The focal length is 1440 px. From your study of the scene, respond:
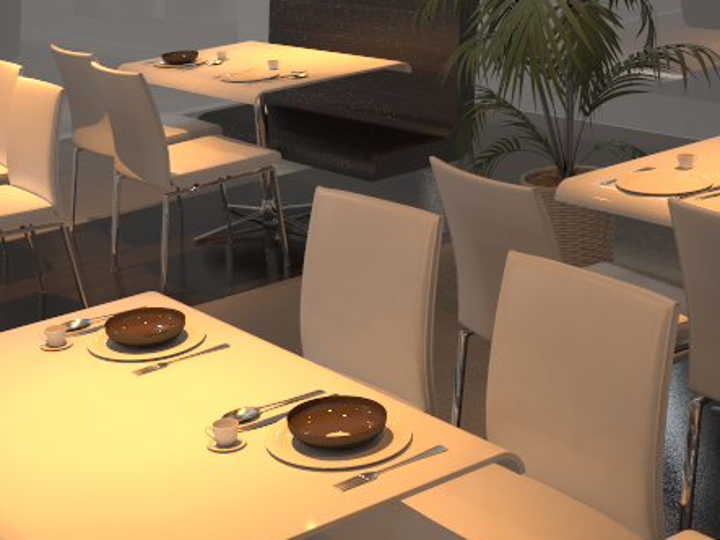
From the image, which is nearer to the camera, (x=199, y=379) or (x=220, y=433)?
(x=220, y=433)

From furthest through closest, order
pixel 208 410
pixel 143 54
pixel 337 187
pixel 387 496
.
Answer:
pixel 143 54 > pixel 337 187 > pixel 208 410 > pixel 387 496

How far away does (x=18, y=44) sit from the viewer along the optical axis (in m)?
7.89

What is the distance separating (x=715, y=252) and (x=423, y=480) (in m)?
1.12

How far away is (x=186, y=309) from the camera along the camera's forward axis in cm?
313

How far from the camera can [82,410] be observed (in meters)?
2.63

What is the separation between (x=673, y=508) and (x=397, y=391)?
86 cm

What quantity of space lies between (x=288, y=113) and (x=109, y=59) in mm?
1956

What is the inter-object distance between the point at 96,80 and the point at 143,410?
11.5 ft

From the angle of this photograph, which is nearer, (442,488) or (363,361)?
(442,488)

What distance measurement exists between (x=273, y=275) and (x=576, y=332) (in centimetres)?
302

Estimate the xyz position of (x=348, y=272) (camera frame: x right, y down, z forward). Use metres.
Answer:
(-0.03, 0.00, 3.39)

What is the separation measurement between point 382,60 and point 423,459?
3825mm

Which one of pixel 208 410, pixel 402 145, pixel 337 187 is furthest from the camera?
pixel 337 187

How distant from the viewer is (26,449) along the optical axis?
2479mm

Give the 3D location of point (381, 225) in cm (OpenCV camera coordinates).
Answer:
(5, -10, 331)

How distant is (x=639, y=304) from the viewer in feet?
8.64

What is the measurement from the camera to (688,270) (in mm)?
3257

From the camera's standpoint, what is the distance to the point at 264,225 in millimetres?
6385

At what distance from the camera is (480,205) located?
11.6 feet

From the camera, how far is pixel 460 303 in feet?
12.6

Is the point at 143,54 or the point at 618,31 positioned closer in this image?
the point at 618,31

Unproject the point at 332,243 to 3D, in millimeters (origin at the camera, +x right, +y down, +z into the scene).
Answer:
(-66, -64, 3427)
